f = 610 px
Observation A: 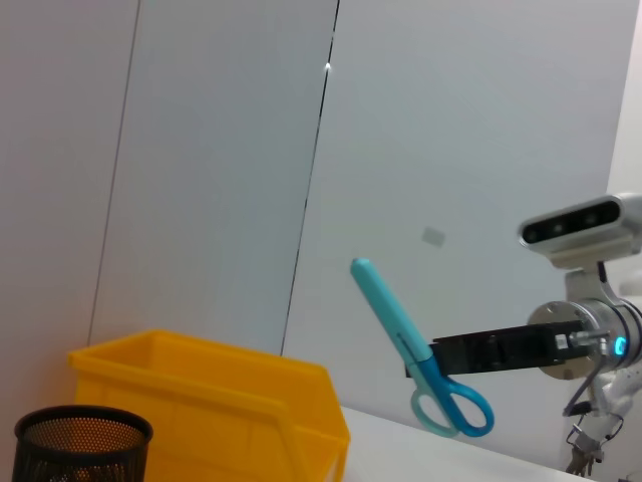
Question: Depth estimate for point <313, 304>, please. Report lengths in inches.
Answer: 36.0 inches

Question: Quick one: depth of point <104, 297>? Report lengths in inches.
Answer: 22.3 inches

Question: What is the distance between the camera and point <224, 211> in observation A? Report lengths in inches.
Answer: 28.6 inches

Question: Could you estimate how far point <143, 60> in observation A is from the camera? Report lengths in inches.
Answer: 22.1 inches

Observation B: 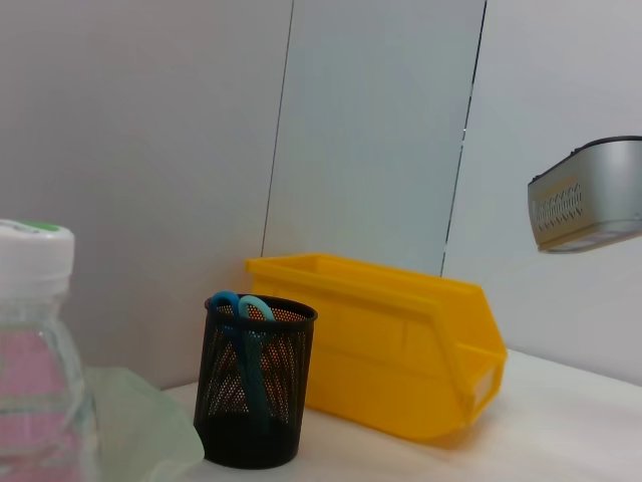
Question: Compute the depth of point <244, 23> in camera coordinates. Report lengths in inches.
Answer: 21.6 inches

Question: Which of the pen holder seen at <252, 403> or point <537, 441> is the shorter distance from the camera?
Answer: The pen holder seen at <252, 403>

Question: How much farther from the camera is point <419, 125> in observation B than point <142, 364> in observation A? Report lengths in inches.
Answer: 8.9 inches

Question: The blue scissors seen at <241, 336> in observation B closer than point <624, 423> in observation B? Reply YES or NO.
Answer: YES

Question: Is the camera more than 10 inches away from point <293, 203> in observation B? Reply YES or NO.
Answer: YES

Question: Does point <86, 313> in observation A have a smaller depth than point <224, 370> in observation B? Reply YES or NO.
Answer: NO

